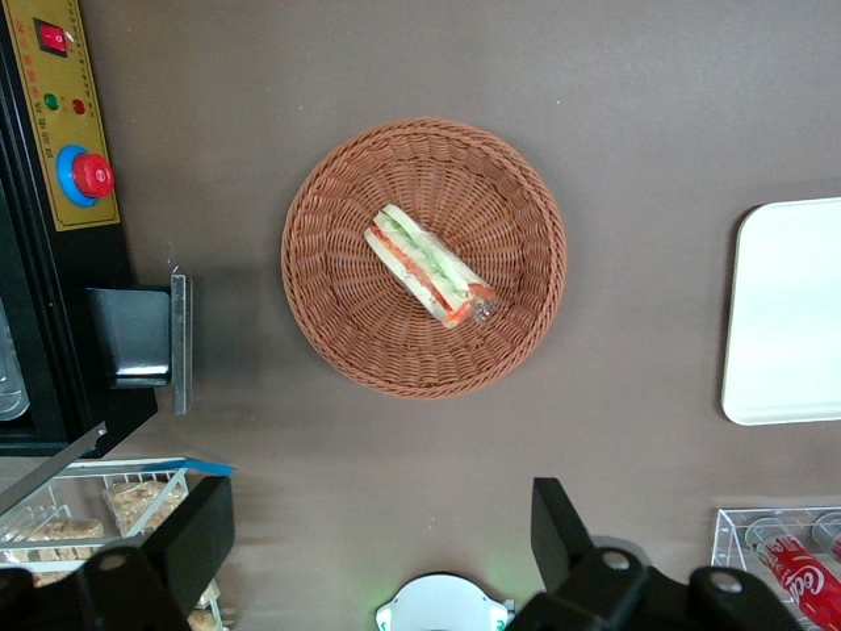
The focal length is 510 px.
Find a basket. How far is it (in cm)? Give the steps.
Location: (327, 314)
Endpoints: (281, 257), (565, 257)
Size in the image = 565 - 281 = 284 px
Physical size ≈ 29.0 cm
Distance = focal length × physical size / size in the image = 510 × 29.0 / 284 = 52.1 cm
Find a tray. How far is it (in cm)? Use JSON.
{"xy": [789, 314], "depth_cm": 57.5}
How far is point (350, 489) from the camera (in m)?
0.677
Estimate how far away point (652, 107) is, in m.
0.516
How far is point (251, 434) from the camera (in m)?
0.656
